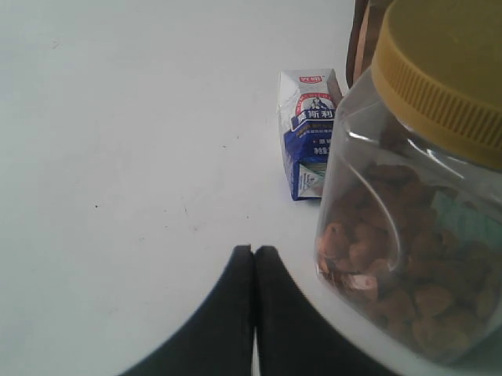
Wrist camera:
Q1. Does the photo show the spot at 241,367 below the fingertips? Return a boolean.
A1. True

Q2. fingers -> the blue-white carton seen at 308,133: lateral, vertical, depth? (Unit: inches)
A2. right 1.4; up 0.2; forward 5.7

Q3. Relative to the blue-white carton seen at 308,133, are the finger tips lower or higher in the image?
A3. Lower

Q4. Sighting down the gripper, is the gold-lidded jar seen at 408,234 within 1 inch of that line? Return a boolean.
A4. False

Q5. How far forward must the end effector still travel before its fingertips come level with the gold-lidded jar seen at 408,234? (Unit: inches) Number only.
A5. 1.1

